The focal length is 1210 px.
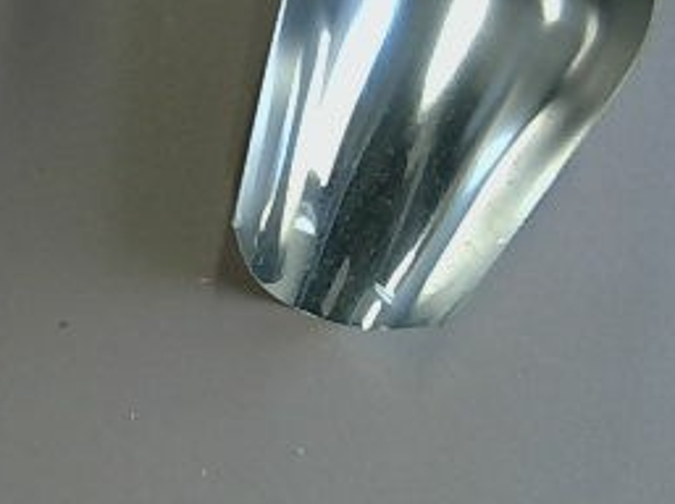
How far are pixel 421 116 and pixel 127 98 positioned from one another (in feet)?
0.280

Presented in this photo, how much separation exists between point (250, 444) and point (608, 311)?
0.116 meters

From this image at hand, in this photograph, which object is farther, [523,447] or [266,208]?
[523,447]

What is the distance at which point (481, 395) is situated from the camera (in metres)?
0.376

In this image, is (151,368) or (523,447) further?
(523,447)

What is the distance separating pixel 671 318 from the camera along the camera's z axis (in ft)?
1.282

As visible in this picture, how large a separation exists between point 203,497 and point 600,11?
17.6cm

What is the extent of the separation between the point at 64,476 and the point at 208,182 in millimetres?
97

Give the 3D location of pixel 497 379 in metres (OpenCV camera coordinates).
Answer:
(0.047, 0.039, 0.378)

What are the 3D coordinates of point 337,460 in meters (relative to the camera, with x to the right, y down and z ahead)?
(0.000, 0.062, 0.365)

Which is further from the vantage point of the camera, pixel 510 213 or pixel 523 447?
pixel 523 447

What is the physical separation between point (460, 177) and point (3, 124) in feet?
0.433

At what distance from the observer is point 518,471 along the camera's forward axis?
0.378 metres

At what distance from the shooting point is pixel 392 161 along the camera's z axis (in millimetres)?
351

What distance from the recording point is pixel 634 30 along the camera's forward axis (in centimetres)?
34.8

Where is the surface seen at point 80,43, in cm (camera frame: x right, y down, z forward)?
(-7.6, -6.2, 35.3)

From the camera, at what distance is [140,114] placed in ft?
1.170

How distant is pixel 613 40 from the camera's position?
0.349 metres

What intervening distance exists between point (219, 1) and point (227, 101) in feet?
0.098

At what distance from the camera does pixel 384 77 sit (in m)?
0.349

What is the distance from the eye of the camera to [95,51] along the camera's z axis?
1.162 ft
